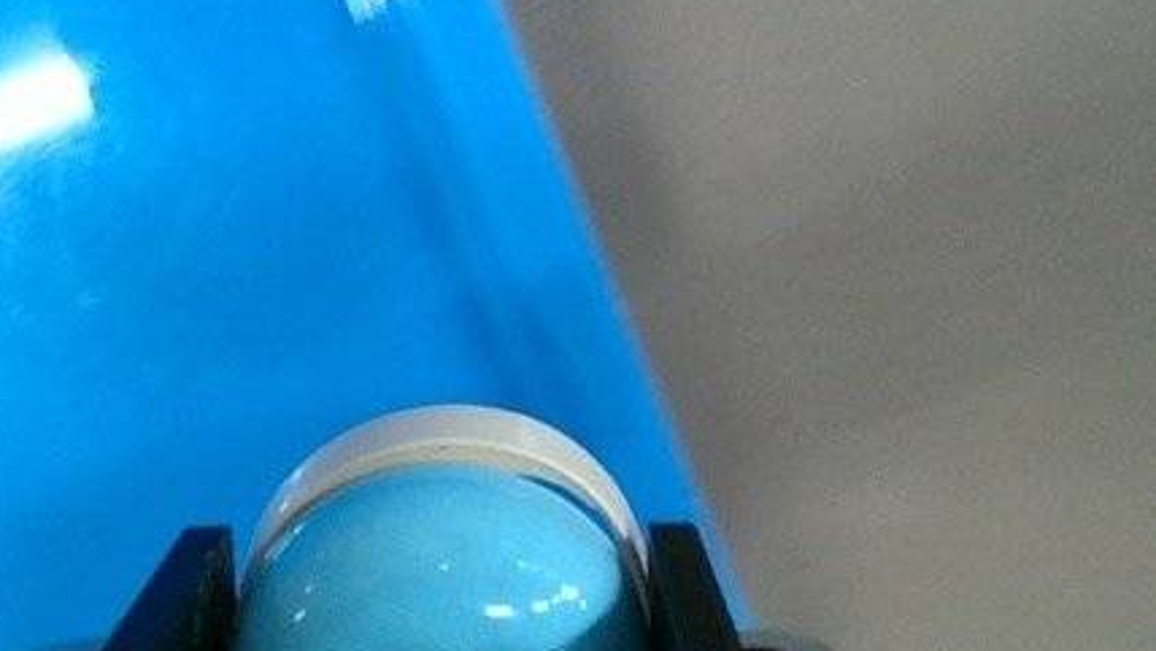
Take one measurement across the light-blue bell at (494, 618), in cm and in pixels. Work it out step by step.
Real size ~ 5.3 cm
Edge pixels: (236, 618), (652, 618)
Size in pixels = 652 - 236 = 416 px
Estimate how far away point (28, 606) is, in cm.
22.0
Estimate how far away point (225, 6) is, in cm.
19.6
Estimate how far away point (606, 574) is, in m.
0.13
